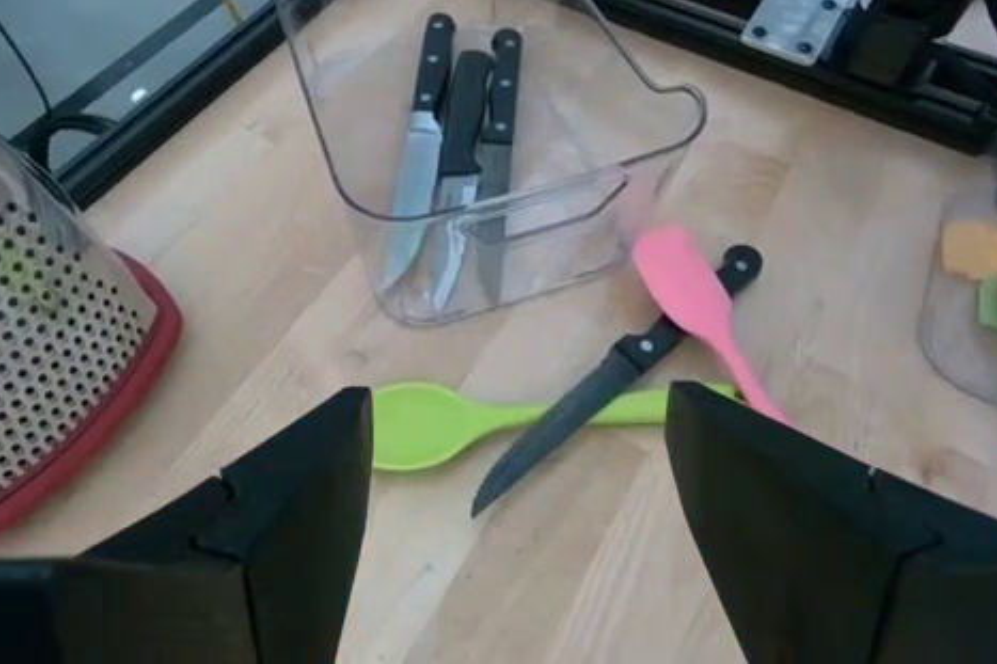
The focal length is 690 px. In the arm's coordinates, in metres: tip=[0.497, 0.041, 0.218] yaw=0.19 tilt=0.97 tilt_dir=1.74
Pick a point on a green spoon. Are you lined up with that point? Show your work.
Green spoon: pixel (432, 421)
Going straight down, the gripper lands at: (462, 637)
Gap right in the image ~ -0.014 m
Gap up in the image ~ 0.091 m
Image right, in the arm's axes = (cos(yaw), sin(yaw)) = (cos(0.19), sin(0.19)) = (0.982, 0.189)
Image up, in the arm's axes = (-sin(yaw), cos(yaw)) = (-0.189, 0.982)
Move = gap right * image right + gap up * image up = -0.014 * (0.982, 0.189) + 0.091 * (-0.189, 0.982) = (-0.031, 0.087) m
Goal = tip + move = (0.497, 0.041) + (-0.031, 0.087) = (0.466, 0.128) m
Length of the move = sqrt((-0.031)**2 + 0.087**2) = 0.092 m
Lined up (within 0.02 m)? 0.092 >= 0.02, so no
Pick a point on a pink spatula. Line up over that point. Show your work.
Pink spatula: pixel (684, 287)
Going straight down, the gripper lands at: (462, 637)
Gap right in the image ~ 0.113 m
Gap up in the image ~ 0.157 m
Image right, in the arm's axes = (cos(yaw), sin(yaw)) = (cos(0.19), sin(0.19)) = (0.982, 0.189)
Image up, in the arm's axes = (-sin(yaw), cos(yaw)) = (-0.189, 0.982)
Move = gap right * image right + gap up * image up = 0.113 * (0.982, 0.189) + 0.157 * (-0.189, 0.982) = (0.081, 0.176) m
Goal = tip + move = (0.497, 0.041) + (0.081, 0.176) = (0.578, 0.217) m
Length of the move = sqrt(0.081**2 + 0.176**2) = 0.194 m
Lined up before moving (within 0.02 m)? 0.194 >= 0.02, so no
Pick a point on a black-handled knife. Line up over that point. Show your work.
Black-handled knife: pixel (637, 353)
Going straight down, the gripper lands at: (462, 637)
Gap right in the image ~ 0.086 m
Gap up in the image ~ 0.123 m
Image right, in the arm's axes = (cos(yaw), sin(yaw)) = (cos(0.19), sin(0.19)) = (0.982, 0.189)
Image up, in the arm's axes = (-sin(yaw), cos(yaw)) = (-0.189, 0.982)
Move = gap right * image right + gap up * image up = 0.086 * (0.982, 0.189) + 0.123 * (-0.189, 0.982) = (0.061, 0.137) m
Goal = tip + move = (0.497, 0.041) + (0.061, 0.137) = (0.558, 0.178) m
Length of the move = sqrt(0.061**2 + 0.137**2) = 0.150 m
Lined up before moving (within 0.02 m)? 0.150 >= 0.02, so no
